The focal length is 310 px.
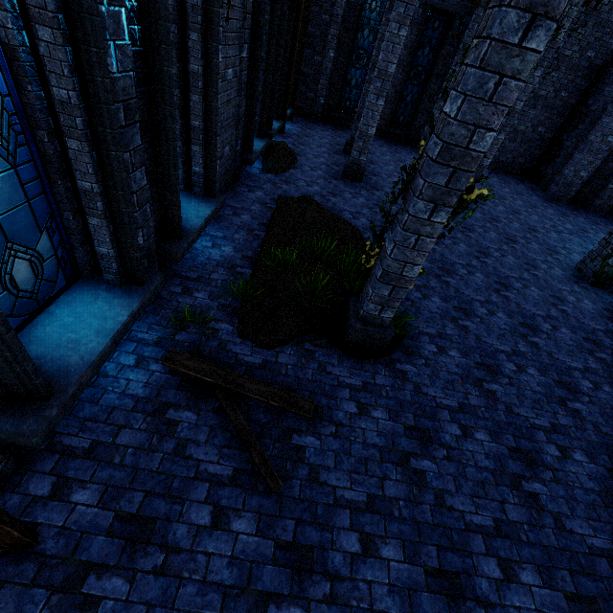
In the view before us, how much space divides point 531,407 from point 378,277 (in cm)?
334

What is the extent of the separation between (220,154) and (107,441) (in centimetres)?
611

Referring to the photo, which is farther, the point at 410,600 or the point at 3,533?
the point at 410,600

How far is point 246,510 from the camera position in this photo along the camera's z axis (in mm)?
3059

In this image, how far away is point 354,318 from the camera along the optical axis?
4766mm

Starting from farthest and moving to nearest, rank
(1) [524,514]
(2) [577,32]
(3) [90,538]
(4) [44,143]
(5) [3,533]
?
1. (2) [577,32]
2. (1) [524,514]
3. (4) [44,143]
4. (3) [90,538]
5. (5) [3,533]

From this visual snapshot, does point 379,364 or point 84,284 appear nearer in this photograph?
point 84,284

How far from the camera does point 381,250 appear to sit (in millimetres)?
4285

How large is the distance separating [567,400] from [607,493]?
4.85 feet

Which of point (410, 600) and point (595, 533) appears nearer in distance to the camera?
point (410, 600)

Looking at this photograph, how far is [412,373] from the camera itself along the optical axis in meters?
4.87

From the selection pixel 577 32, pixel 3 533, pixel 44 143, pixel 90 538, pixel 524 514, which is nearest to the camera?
pixel 3 533

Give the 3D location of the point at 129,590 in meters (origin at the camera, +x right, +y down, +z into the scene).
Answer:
(-1.44, 2.31, 2.49)

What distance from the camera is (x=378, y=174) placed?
476 inches

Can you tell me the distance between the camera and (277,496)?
3.21 meters

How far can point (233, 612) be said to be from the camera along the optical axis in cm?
253

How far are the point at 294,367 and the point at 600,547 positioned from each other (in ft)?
13.6

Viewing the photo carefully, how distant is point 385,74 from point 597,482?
1042 centimetres

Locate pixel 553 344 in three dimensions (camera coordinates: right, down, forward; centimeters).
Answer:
(504, 77, 627)

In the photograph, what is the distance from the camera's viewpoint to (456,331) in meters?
5.88

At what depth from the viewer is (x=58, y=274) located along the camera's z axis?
351cm

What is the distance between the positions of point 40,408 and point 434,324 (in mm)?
5817

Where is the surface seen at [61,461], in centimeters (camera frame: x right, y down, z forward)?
(-242, 153, 303)
